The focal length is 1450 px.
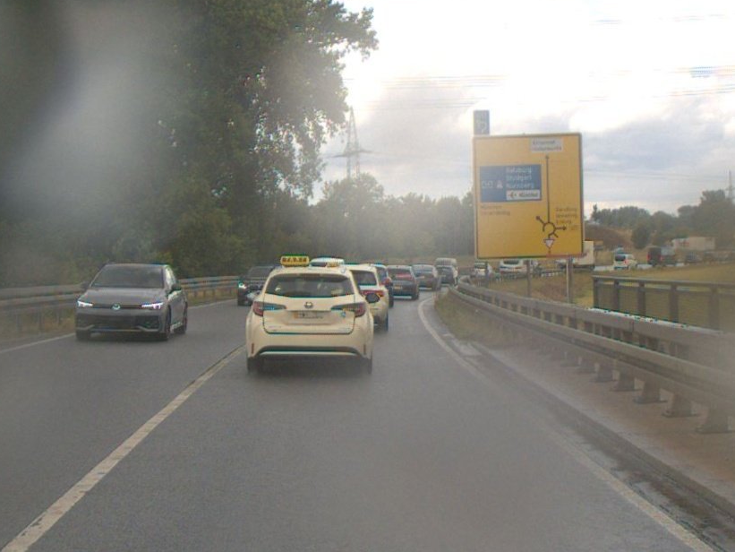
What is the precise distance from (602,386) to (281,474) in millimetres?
7390

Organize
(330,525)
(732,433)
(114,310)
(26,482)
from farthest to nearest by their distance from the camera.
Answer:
(114,310) → (732,433) → (26,482) → (330,525)

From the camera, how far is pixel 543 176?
54.5m

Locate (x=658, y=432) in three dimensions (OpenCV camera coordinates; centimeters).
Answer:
(253, 130, 1269)

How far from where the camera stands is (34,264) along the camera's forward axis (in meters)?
43.9

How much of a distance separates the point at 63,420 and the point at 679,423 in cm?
583

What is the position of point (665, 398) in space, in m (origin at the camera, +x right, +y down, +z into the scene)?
(3.17, 1.23, 15.45)

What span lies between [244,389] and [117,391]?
1517 mm

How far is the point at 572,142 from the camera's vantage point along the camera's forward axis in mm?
54411

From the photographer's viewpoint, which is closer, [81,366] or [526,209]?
[81,366]

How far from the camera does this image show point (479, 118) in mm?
54636

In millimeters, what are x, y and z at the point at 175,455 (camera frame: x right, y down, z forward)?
(-1544, 1370, 11570)

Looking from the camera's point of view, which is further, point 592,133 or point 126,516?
point 592,133

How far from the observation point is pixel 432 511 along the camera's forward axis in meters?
9.30

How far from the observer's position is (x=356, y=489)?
10094mm

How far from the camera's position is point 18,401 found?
15976 mm

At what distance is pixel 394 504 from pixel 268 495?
34.5 inches

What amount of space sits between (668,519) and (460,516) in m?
1.28

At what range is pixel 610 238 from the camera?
5418cm

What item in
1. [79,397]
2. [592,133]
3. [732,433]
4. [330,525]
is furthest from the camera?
[592,133]

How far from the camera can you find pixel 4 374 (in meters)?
19.7

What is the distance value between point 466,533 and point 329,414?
6.71 meters

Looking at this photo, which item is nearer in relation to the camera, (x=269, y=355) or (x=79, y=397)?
(x=79, y=397)
